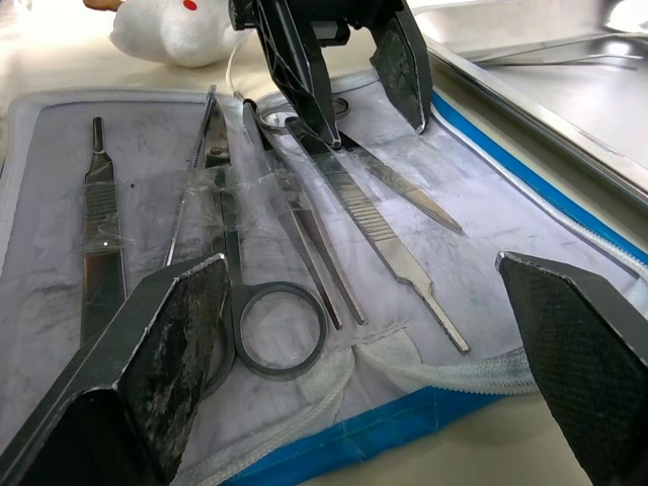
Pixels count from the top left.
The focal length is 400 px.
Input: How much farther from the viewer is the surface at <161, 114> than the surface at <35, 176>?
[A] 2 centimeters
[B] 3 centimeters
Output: B
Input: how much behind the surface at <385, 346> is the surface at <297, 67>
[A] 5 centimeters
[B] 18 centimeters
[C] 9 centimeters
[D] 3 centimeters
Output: A
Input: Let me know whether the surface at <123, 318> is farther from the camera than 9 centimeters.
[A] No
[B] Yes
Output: A
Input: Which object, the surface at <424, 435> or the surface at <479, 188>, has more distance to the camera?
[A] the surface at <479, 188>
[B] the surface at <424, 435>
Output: A
